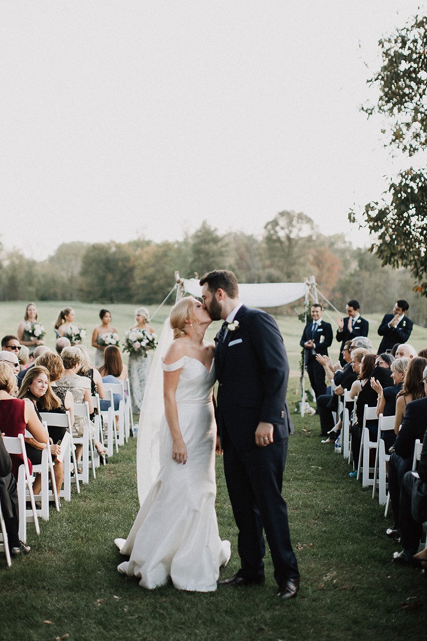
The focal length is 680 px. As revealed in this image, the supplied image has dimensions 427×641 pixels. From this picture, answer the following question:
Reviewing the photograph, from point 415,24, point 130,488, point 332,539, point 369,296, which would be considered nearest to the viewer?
point 332,539

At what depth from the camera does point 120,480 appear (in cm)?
775

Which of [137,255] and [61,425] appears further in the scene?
[137,255]

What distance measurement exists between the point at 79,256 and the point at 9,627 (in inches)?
1595

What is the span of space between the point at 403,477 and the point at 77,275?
125 ft

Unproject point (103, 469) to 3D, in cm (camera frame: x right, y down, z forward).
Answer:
(-135, 183, 834)

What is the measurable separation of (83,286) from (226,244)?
9.19 m

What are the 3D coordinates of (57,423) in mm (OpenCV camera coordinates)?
(-1482, 971, 6407)

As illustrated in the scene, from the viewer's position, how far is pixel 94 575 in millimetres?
4774

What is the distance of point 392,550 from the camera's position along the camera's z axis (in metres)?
5.37

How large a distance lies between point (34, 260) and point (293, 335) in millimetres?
18000

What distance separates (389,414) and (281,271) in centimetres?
3541

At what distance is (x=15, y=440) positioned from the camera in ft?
16.9

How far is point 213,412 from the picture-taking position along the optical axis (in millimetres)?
4760

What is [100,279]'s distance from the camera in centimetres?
4128

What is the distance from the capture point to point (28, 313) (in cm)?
1182

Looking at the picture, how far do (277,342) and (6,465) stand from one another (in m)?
2.05

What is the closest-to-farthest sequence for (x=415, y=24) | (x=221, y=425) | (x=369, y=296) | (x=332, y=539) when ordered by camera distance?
(x=221, y=425) → (x=332, y=539) → (x=415, y=24) → (x=369, y=296)

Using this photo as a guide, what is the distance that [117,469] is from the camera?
27.5ft

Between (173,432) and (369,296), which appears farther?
(369,296)

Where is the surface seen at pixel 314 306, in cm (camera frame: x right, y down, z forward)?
(179, -25, 1203)

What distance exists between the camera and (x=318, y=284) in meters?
41.2

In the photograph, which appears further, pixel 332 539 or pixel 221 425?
pixel 332 539
